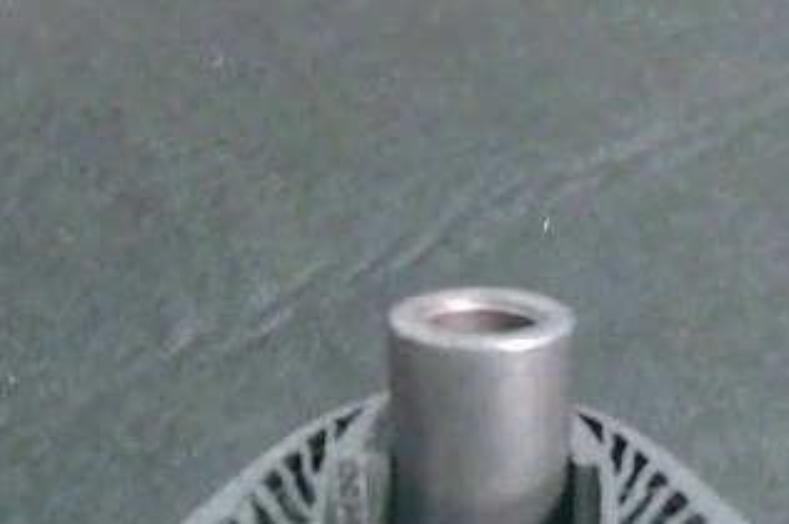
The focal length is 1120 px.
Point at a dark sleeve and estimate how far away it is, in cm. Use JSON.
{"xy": [478, 407], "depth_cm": 11.5}
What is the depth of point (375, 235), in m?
0.288
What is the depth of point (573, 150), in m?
0.311
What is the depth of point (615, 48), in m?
0.337
